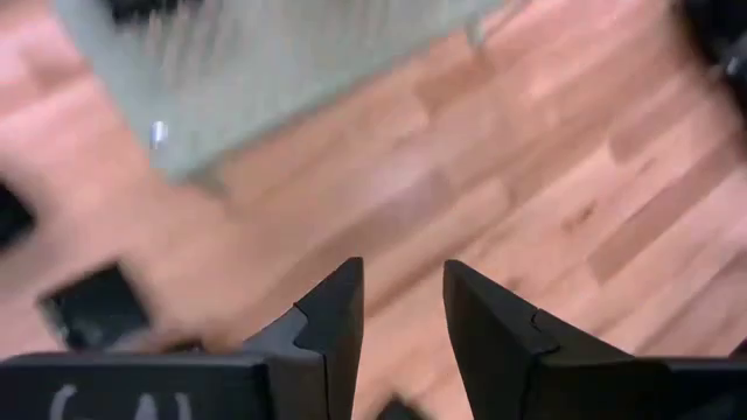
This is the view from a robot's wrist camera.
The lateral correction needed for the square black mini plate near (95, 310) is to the left.
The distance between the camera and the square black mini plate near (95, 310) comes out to 29.2 centimeters.
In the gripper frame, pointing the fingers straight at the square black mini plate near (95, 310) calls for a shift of 23.0 centimeters to the left and 11.6 centimeters down.
